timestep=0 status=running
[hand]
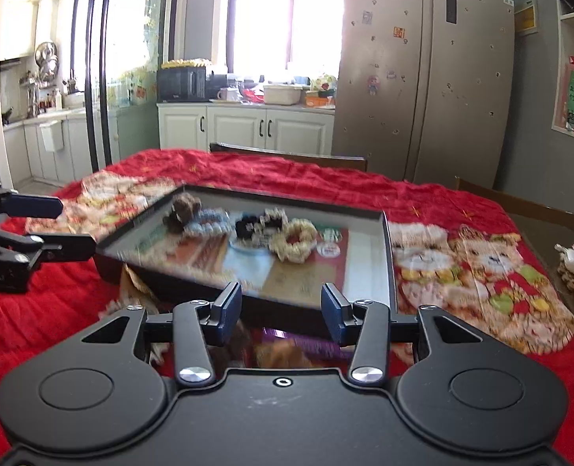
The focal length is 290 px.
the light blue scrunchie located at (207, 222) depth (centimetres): 38
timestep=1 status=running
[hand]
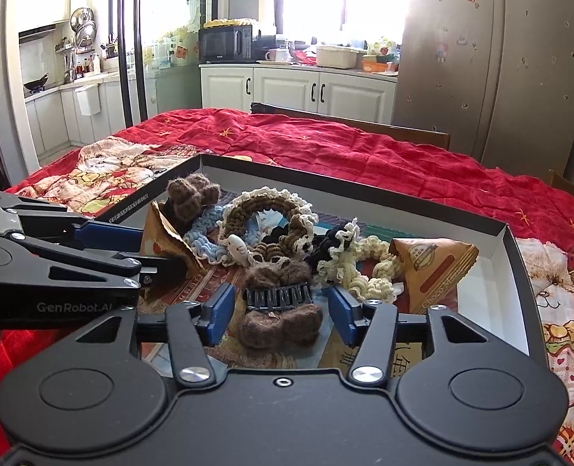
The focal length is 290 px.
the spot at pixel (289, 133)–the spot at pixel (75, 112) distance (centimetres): 326
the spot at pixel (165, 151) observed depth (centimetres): 41
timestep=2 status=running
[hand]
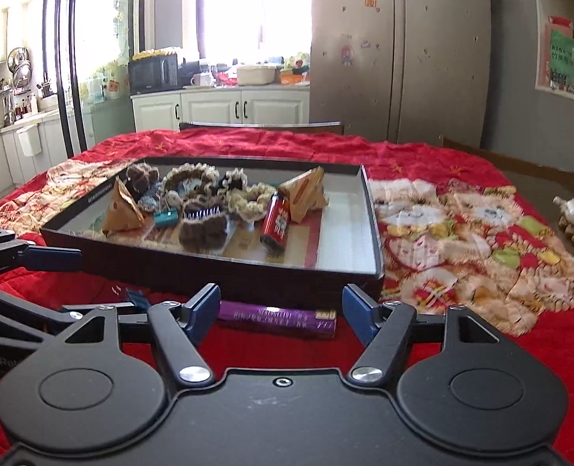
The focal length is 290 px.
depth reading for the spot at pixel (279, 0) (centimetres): 169
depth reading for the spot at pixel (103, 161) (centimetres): 52
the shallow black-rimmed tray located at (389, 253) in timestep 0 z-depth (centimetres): 32
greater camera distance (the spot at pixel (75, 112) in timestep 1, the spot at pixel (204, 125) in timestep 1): spot at pixel (75, 112) in timestep 1
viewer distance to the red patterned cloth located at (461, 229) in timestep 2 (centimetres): 30
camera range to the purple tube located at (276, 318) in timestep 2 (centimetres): 19
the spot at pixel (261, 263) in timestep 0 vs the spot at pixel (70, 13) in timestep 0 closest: spot at pixel (261, 263) in timestep 0
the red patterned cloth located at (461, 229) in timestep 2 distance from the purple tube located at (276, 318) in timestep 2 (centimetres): 24
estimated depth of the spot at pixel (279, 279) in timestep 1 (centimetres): 17
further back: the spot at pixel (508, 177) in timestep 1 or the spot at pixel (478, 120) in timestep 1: spot at pixel (478, 120) in timestep 1
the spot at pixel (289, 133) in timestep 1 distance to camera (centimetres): 47
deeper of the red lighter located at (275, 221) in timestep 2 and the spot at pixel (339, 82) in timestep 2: spot at pixel (339, 82) in timestep 2
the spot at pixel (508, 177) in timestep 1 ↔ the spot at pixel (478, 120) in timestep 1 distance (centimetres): 85
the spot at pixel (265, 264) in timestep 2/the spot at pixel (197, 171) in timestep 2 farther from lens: spot at pixel (197, 171) in timestep 2
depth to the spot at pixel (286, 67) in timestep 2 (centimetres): 175
